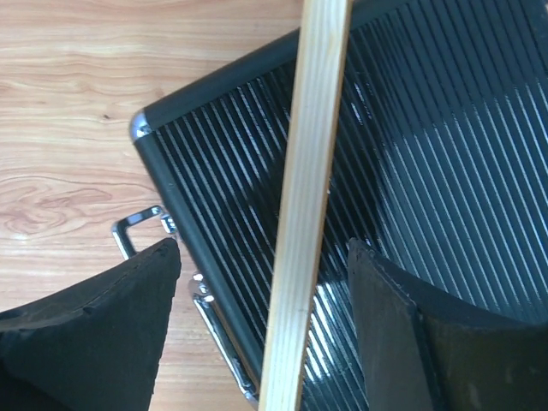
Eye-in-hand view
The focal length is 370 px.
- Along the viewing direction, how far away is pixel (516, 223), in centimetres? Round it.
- Looks like 18 cm.
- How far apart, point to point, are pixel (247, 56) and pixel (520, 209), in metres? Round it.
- Somewhere around 0.15 m.
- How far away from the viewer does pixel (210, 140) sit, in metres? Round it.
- 0.18 m, roughly.
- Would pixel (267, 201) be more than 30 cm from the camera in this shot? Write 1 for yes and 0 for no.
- 0
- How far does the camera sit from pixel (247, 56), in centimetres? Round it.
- The camera is 18 cm from pixel (247, 56).
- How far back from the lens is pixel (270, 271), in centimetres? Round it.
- 19 cm, roughly.
